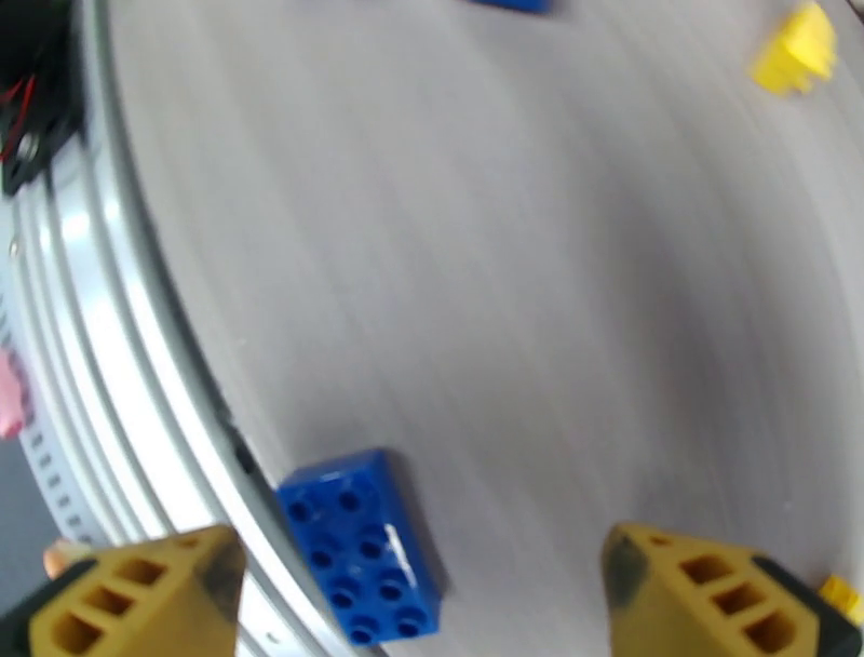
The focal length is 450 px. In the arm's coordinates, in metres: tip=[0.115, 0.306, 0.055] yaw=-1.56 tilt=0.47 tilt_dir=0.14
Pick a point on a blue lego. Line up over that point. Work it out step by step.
Blue lego: at (346, 517)
Where the gripper would land: (444, 486)
Offset right in the picture ≈ -0.027 m
Offset up in the picture ≈ -0.004 m
Picture right, in the arm's axes = (cos(yaw), sin(yaw)) = (cos(-1.56), sin(-1.56)) = (0.011, -1.000)
Picture up, in the arm's axes = (-sin(yaw), cos(yaw)) = (1.000, 0.011)
Move = offset right · picture right + offset up · picture up = -0.027 · (0.011, -1.000) + (-0.004) · (1.000, 0.011) = (-0.004, 0.027) m
Target = tip + move = (0.115, 0.306) + (-0.004, 0.027) = (0.111, 0.333) m
Distance to move = √((-0.004)² + 0.027²) = 0.027 m
Lined up to begin with (within 0.02 m)? 0.027 ≥ 0.02, so no
